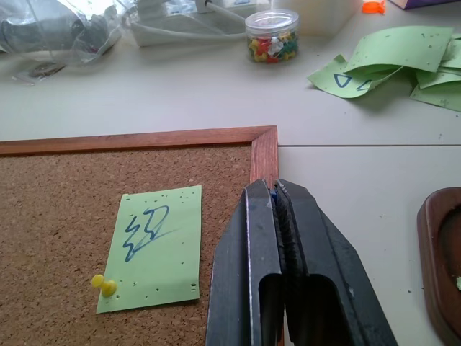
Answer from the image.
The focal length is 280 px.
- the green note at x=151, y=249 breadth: 5.2 cm
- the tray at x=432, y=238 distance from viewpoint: 13.5 cm
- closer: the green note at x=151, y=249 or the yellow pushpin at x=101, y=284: the yellow pushpin
